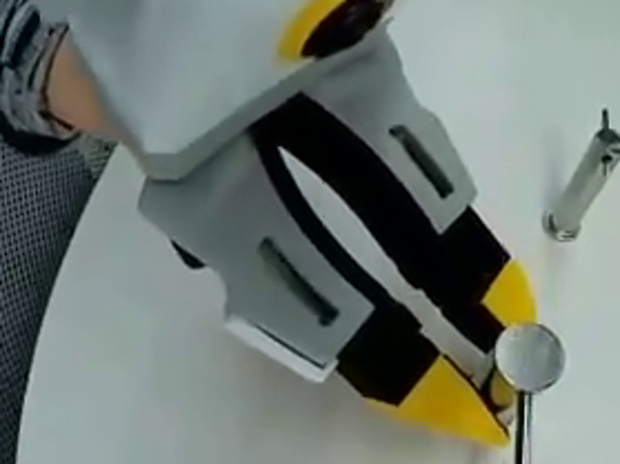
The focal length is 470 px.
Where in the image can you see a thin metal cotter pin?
(516,440)

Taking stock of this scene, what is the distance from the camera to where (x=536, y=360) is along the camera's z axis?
10.8cm

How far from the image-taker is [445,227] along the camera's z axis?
13.4 cm

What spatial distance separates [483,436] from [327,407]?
6.4 cm

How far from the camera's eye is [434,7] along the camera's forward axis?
12.15 inches

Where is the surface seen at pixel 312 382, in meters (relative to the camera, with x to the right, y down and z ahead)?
(-0.001, 0.058, 0.178)

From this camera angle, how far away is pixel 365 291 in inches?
4.80

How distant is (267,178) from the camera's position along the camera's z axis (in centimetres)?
11.8

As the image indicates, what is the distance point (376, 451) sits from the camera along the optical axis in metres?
0.160

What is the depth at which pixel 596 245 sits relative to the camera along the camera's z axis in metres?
0.192

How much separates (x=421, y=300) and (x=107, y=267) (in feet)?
0.503

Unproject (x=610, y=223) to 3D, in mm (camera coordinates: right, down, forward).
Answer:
(146, -6, 198)

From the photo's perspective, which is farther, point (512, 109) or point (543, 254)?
point (512, 109)

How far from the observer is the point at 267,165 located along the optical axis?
0.120 metres

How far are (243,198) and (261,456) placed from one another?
0.340 ft

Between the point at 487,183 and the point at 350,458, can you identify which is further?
the point at 487,183

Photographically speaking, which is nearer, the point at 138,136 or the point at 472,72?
the point at 138,136

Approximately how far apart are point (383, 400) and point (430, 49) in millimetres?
234
